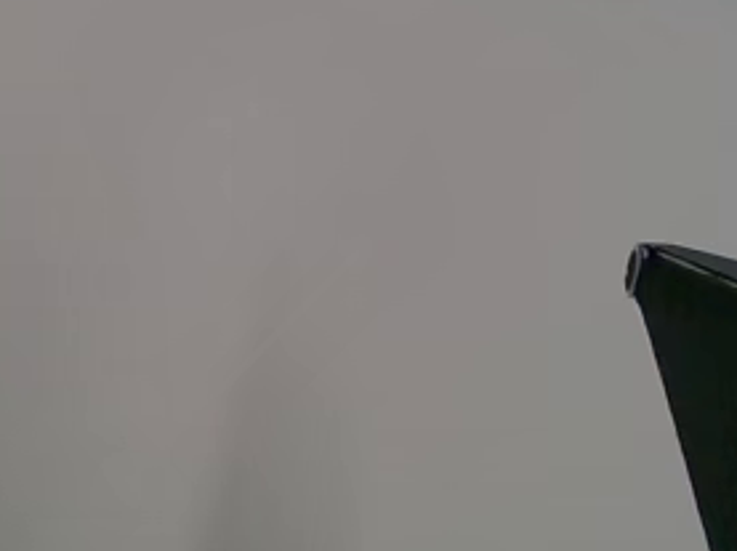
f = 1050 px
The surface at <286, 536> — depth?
177 mm
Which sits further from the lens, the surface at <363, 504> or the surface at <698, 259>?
the surface at <363, 504>
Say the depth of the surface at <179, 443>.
185 mm
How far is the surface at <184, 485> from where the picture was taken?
179 mm
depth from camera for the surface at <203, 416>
190 mm
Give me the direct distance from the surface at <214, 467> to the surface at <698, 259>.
106 mm
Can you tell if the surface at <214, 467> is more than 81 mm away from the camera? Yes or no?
yes
